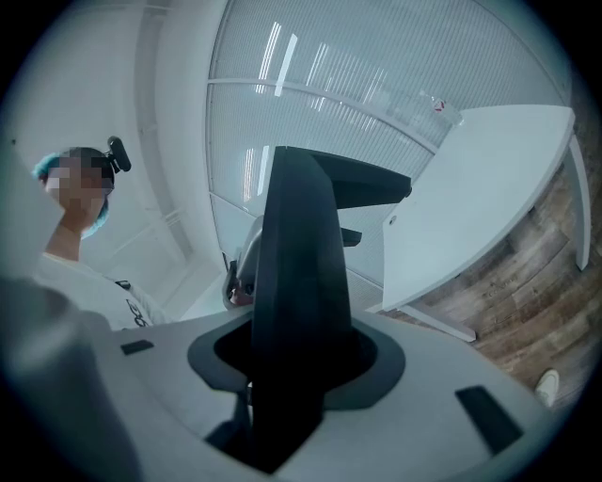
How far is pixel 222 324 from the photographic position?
6.7 cm

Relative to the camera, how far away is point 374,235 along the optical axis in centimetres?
92.5

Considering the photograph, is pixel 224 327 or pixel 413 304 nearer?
pixel 224 327

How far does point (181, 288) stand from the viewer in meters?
2.30

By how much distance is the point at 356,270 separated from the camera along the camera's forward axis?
1175 mm

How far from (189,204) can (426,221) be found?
7.999ft

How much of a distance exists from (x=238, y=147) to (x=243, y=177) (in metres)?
0.25

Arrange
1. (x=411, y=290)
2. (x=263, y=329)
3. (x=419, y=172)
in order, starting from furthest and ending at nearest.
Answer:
(x=419, y=172), (x=411, y=290), (x=263, y=329)

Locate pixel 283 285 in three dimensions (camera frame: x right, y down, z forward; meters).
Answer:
(-0.009, 0.025, 0.072)

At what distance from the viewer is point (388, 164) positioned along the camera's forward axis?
657 millimetres

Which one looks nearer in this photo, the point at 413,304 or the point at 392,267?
the point at 413,304

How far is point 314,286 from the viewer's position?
0.07m

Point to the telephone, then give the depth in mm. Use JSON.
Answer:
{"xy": [301, 255], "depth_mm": 79}

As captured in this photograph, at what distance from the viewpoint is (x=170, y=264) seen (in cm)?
221.9

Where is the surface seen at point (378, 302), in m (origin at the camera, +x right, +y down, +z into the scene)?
(0.809, 0.683, 1.315)

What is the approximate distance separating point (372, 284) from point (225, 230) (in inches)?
68.51

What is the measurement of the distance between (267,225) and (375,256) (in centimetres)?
111.5

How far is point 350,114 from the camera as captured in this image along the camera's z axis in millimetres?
589
